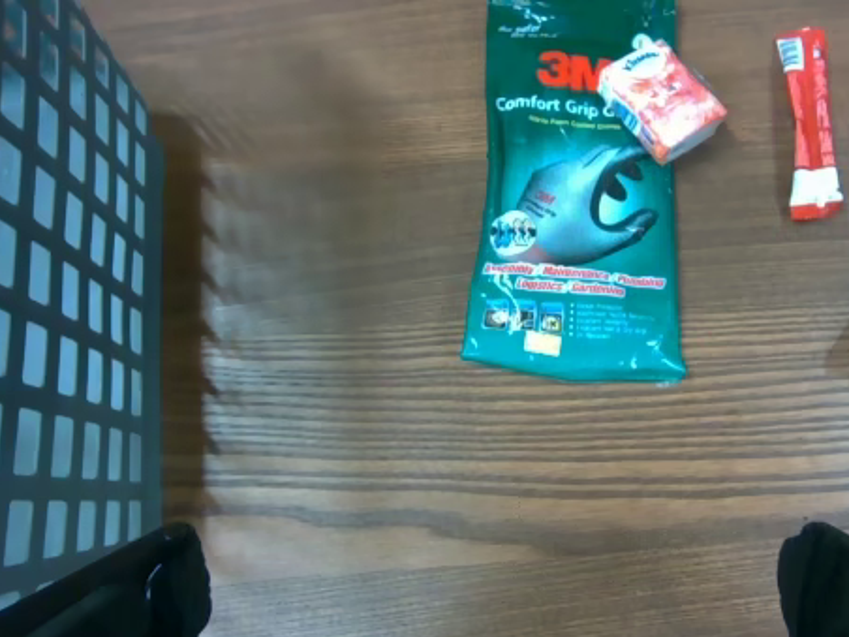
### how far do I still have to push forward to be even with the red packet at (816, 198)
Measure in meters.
0.335 meters

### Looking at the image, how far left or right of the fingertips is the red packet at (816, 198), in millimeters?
right by 208 millimeters

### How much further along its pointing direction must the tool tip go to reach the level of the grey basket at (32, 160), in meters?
0.200 meters

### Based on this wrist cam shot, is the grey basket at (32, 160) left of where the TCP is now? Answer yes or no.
yes

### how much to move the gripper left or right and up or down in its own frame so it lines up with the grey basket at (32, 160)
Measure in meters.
left by 0.206 meters and up by 0.026 meters

